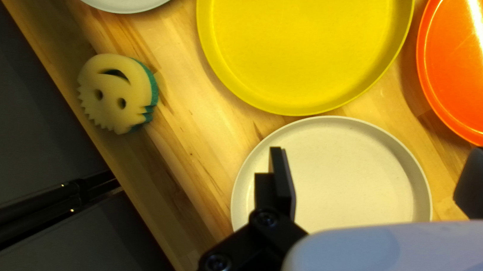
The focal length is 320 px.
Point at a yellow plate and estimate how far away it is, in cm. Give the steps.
Location: (300, 48)
Edges: (205, 54), (396, 54)
Size in the image = 396 - 205 = 191 px
Actual size ≈ 22.8 cm
Distance from the camera = focal length · actual size / size in the image = 320 · 22.8 / 191 = 38.2 cm
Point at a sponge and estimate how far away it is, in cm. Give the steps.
Location: (117, 89)
Edges: (77, 80), (154, 105)
Size in the image = √((154 - 77)² + (105 - 80)²) = 81 px
Actual size ≈ 10.4 cm
Distance from the camera = focal length · actual size / size in the image = 320 · 10.4 / 81 = 41.1 cm
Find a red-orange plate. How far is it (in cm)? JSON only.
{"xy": [472, 50], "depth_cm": 36.2}
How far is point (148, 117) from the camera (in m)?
0.435
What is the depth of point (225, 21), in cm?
40.5
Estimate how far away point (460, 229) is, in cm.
7.8
